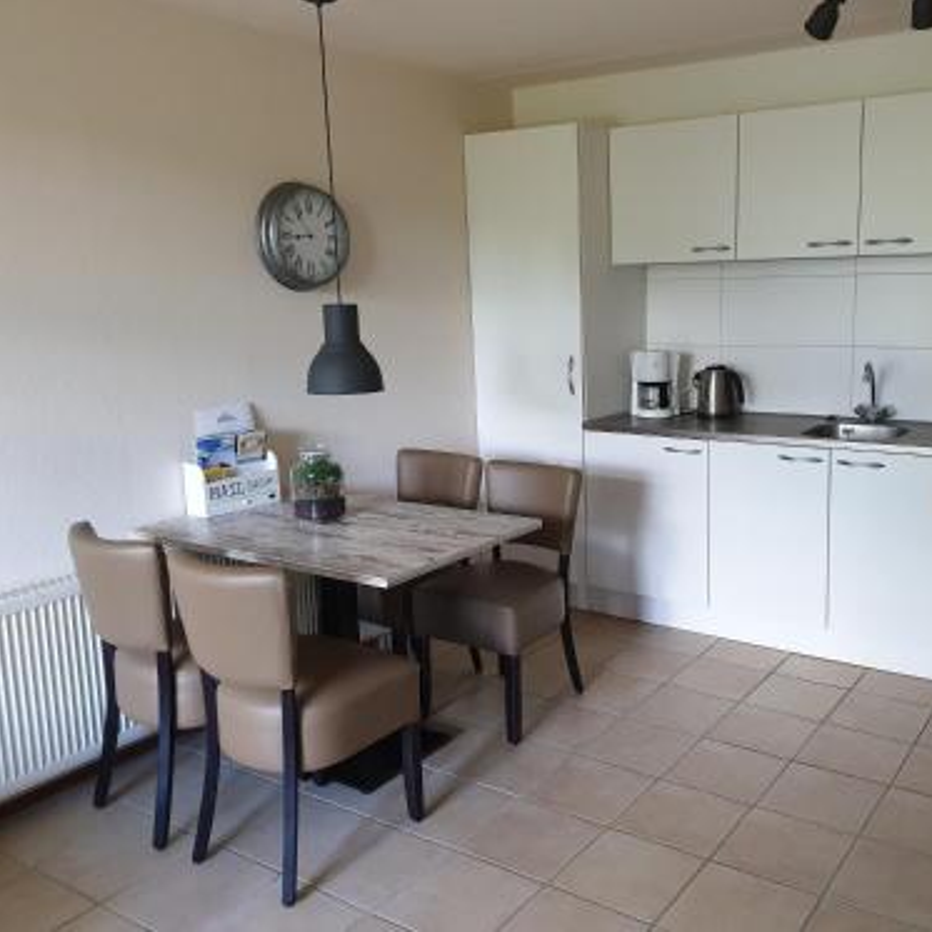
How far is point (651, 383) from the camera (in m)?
4.059
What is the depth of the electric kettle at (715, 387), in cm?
405.5
